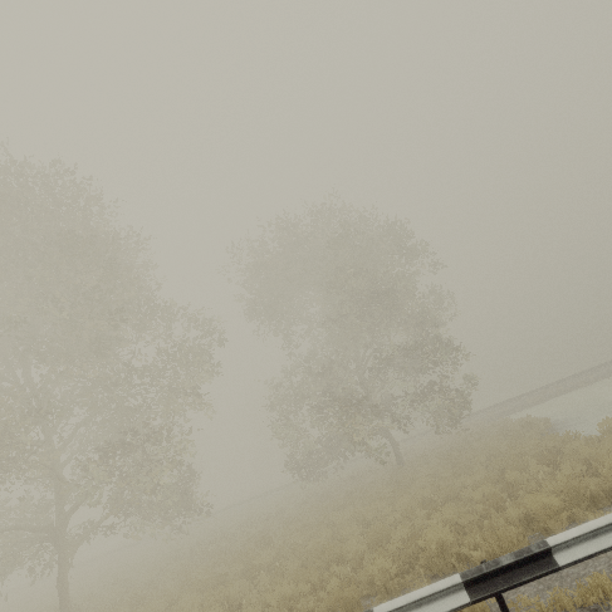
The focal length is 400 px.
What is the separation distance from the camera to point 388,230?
22.1m

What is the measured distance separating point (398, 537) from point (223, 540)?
1200cm

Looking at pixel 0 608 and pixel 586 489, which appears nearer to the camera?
pixel 586 489

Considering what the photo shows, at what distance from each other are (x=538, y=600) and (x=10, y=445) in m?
15.6

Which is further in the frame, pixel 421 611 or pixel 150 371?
pixel 150 371

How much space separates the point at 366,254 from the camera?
23.1 meters

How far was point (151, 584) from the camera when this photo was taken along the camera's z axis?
15421 mm

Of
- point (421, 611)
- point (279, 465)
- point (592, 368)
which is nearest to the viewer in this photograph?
point (421, 611)

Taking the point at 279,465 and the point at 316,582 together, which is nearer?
the point at 316,582

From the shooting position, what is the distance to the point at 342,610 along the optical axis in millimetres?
6266

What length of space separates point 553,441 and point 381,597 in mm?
8423

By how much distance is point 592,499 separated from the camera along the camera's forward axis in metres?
7.17

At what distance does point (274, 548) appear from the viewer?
13.6 meters

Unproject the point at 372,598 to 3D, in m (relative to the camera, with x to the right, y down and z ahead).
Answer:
(1.22, 5.26, 7.12)

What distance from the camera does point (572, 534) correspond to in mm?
4046

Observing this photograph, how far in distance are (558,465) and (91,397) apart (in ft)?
60.5

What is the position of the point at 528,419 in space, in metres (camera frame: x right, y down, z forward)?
(10.91, 5.52, 18.81)

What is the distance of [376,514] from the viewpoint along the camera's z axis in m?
12.3

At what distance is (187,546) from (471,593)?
76.3ft

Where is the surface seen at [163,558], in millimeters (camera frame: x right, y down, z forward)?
(-7338, 13254, 21664)

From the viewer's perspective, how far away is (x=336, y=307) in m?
23.1

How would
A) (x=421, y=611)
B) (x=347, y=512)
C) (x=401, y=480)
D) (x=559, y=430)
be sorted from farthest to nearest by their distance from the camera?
(x=559, y=430), (x=401, y=480), (x=347, y=512), (x=421, y=611)

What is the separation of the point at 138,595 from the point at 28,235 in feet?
48.0
